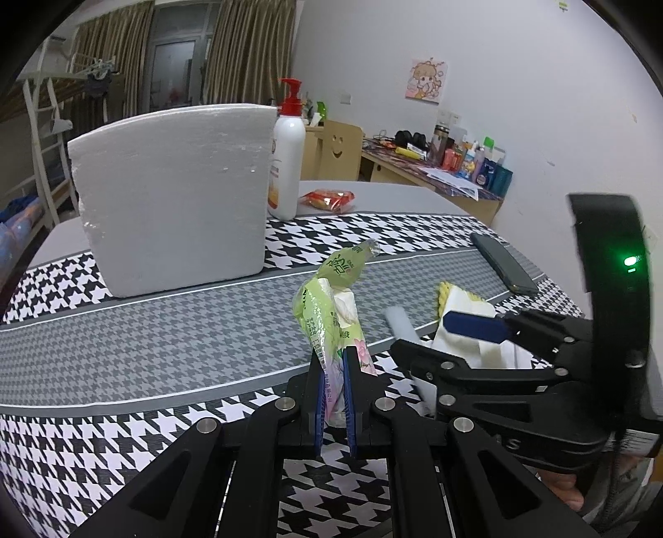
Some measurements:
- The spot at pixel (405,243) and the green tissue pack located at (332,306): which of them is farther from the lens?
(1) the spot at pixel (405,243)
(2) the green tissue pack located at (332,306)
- 1
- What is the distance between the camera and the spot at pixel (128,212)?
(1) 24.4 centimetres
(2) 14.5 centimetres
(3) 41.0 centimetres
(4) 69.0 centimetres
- 2
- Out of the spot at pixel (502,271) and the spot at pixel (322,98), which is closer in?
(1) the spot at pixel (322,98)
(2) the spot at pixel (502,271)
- 2
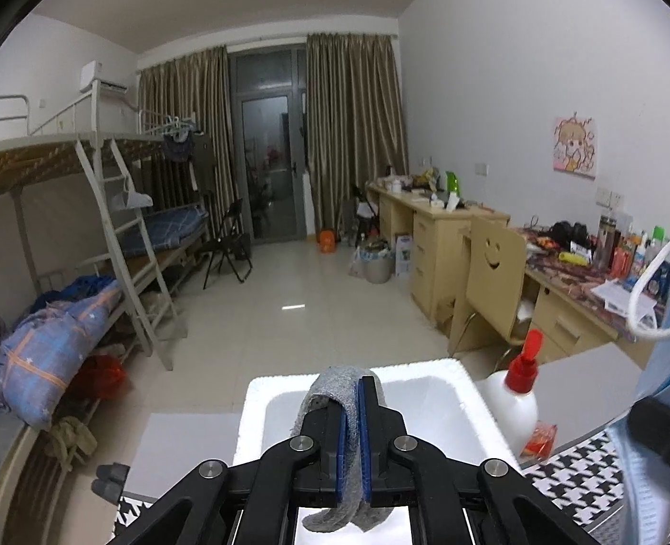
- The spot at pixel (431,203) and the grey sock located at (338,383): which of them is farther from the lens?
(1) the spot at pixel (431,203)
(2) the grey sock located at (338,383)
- 1
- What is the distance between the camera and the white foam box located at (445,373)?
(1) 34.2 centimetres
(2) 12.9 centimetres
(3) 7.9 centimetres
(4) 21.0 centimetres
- 4
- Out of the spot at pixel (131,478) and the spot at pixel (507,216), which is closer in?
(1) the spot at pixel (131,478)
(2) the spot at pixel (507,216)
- 1
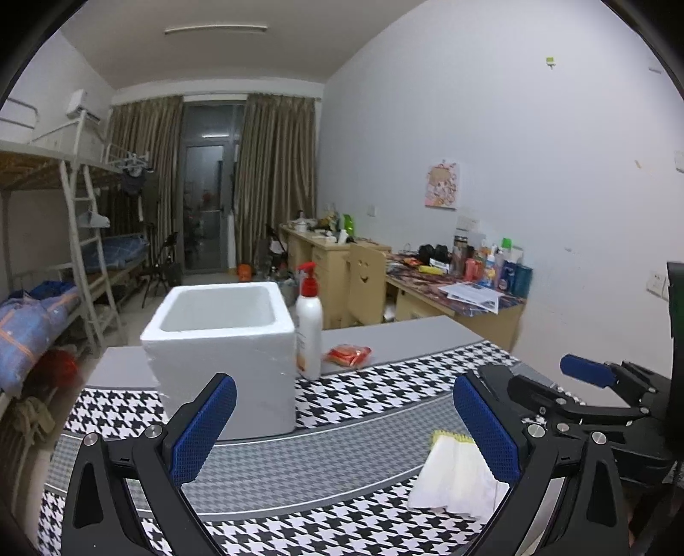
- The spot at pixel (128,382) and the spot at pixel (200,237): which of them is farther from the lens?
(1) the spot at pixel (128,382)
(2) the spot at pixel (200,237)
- 2
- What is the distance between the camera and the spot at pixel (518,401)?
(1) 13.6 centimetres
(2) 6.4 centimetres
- 1
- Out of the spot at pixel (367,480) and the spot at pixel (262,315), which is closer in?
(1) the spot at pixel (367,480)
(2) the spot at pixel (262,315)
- 1
